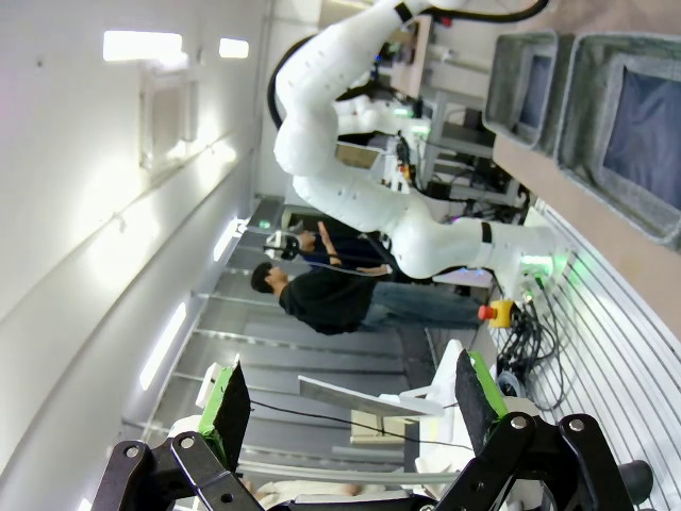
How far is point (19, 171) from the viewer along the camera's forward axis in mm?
1484

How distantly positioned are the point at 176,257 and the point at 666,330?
374.3 cm

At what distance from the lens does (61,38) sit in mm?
1513

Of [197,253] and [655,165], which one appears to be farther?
[197,253]

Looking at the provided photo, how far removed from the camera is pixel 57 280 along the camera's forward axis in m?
1.92

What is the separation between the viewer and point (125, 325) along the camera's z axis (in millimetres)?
2757

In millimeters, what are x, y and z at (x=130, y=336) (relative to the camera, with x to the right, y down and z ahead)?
(-1694, 594, 2829)

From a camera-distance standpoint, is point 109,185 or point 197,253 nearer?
point 109,185

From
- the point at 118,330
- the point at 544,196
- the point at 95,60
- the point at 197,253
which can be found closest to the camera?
the point at 544,196

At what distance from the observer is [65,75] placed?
1.66 m

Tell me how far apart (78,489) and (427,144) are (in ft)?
10.84

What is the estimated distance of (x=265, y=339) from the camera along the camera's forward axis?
408.7cm

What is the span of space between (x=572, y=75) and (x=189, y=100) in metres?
3.49

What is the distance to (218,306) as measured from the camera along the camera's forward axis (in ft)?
14.00

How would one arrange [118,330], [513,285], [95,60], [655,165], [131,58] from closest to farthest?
[655,165], [513,285], [95,60], [131,58], [118,330]

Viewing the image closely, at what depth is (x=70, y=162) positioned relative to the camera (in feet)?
6.22

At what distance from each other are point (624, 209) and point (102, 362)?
3068 millimetres

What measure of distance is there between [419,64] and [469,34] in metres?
1.58

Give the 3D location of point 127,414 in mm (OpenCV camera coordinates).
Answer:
(-1751, 1248, 2733)

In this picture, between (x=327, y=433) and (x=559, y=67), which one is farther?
(x=327, y=433)

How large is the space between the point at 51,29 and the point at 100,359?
7.375 ft

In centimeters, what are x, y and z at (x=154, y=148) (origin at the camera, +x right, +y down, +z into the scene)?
(-148.5, -93.4, 282.4)

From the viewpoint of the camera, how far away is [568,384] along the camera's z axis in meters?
0.71
